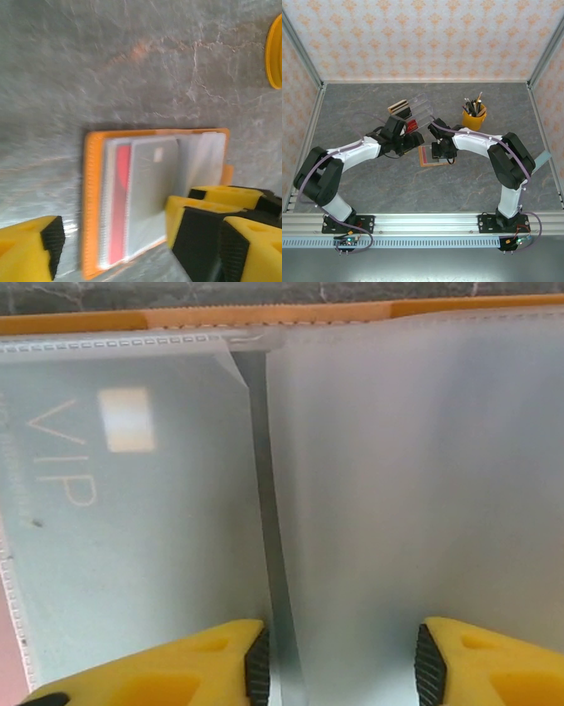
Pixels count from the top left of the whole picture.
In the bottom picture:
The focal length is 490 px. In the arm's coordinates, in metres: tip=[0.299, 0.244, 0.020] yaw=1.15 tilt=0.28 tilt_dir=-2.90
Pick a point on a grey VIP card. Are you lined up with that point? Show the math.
Grey VIP card: at (112, 520)
Spot straight below the gripper: (345, 639)
Offset right in the picture ≈ -0.041 m
Offset up in the picture ≈ 0.023 m
Picture right, in the arm's axes = (cos(yaw), sin(yaw)) = (cos(1.15), sin(1.15)) = (0.408, 0.913)
Picture up, in the arm's axes = (-sin(yaw), cos(yaw)) = (-0.913, 0.408)
Move = offset right · picture right + offset up · picture up = -0.041 · (0.408, 0.913) + 0.023 · (-0.913, 0.408) = (-0.038, -0.028) m
Goal = tip + move = (0.299, 0.244) + (-0.038, -0.028) = (0.261, 0.216) m
Distance to move = √((-0.038)² + (-0.028)²) = 0.047 m
Lined up (within 0.02 m)? 0.047 ≥ 0.02, so no
